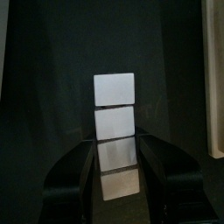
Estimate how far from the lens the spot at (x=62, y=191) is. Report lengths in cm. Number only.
6.9
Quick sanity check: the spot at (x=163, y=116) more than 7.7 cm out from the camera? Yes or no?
yes
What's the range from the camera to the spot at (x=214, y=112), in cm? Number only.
17.2
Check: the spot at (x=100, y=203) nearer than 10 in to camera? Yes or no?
yes
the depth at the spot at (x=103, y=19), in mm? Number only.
159
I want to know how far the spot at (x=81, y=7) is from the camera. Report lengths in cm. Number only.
15.6
